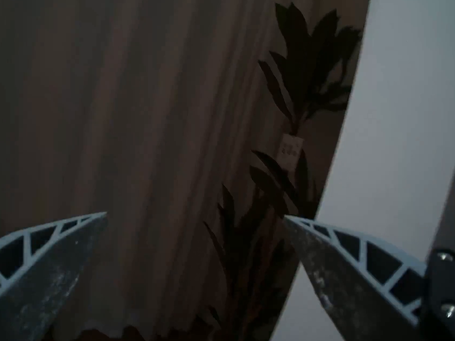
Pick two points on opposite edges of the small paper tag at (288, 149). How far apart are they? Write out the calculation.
Actual size: about 12.7 cm
Edge pixels: (283, 169), (293, 136)
Apparent size = sqrt((293 - 283)^2 + (169 - 136)^2) = 34 px
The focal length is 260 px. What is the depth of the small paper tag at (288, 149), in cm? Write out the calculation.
Depth = focal length * actual size / apparent size = 260 * 12.7 / 34 = 97.1 cm
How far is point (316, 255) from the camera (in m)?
0.09
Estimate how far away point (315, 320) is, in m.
0.44
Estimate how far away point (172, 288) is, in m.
1.13
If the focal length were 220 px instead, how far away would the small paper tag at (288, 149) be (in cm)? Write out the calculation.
Depth = focal length * actual size / apparent size = 220 * 12.7 / 34 = 82.2 cm
